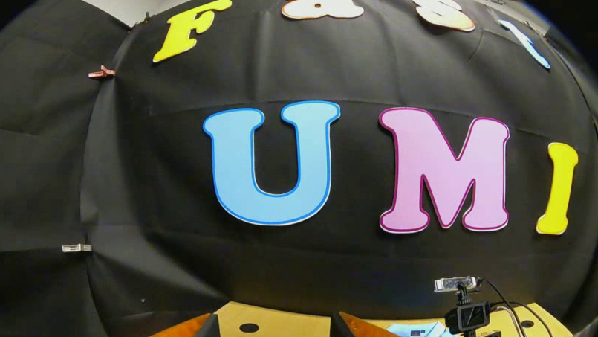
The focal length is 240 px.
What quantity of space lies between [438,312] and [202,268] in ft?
2.36

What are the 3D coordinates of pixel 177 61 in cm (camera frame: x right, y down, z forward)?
(-36.2, -40.4, 61.1)

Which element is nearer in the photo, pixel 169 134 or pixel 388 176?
pixel 388 176

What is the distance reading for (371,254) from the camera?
1.663 feet

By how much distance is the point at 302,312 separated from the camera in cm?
58.9

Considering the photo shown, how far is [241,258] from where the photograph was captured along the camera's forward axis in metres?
0.57

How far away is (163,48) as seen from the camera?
0.63m

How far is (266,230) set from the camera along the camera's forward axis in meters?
0.55

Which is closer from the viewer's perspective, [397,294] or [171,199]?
[397,294]

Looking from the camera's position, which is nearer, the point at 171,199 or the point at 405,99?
the point at 405,99

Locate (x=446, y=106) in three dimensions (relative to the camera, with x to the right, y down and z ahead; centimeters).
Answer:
(35.2, -18.3, 47.7)

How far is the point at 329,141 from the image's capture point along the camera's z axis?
526mm

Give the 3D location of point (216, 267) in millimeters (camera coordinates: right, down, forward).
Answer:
(-234, 314, 589)

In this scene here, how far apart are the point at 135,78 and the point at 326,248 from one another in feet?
2.85

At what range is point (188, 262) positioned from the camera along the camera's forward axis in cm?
59.9

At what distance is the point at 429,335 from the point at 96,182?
1067 mm

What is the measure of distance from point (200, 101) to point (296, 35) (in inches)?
12.89

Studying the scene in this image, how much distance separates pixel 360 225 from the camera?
0.51 metres

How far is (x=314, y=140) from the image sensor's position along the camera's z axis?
0.53m

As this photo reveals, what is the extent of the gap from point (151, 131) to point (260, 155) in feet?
1.22

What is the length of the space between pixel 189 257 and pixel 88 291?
374 mm
